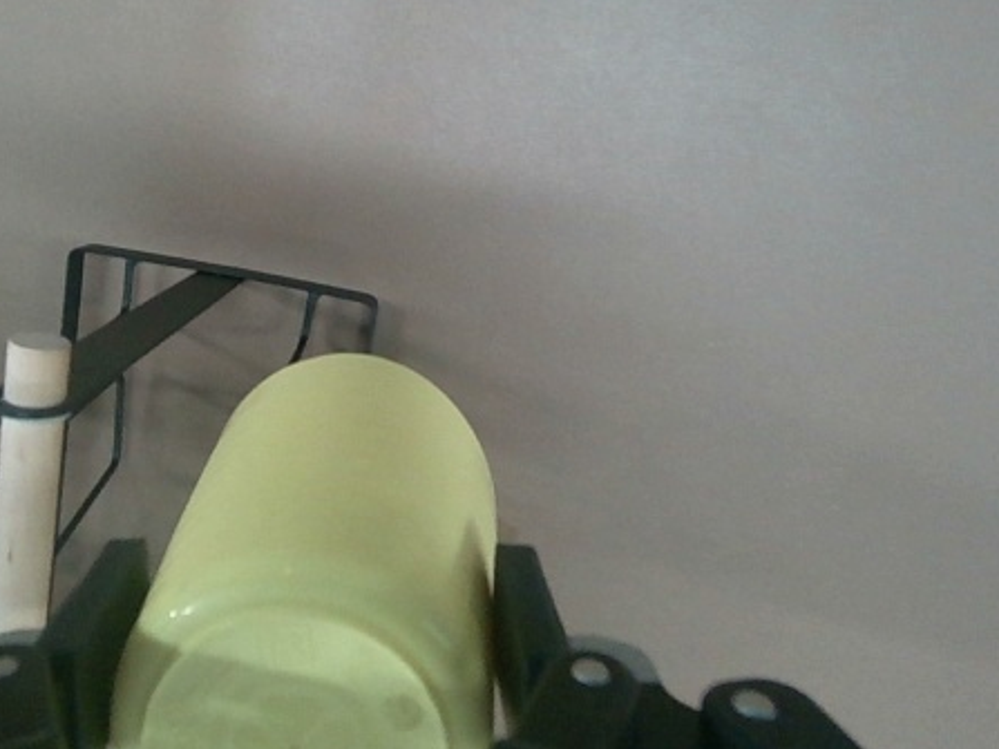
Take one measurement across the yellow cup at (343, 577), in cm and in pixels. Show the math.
Physical span: about 5.4 cm
Edge pixels: (155, 577), (492, 577)
Span in the image = 492 - 155 = 337 px
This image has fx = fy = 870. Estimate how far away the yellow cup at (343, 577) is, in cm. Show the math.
Distance from the camera = focal length * physical span / span in the image = 870 * 5.4 / 337 = 13.9 cm
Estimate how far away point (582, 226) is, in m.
0.350
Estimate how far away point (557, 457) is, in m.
0.367
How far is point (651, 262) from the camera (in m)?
0.350
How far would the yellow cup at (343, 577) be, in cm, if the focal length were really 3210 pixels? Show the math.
Distance from the camera = focal length * physical span / span in the image = 3210 * 5.4 / 337 = 51.4 cm
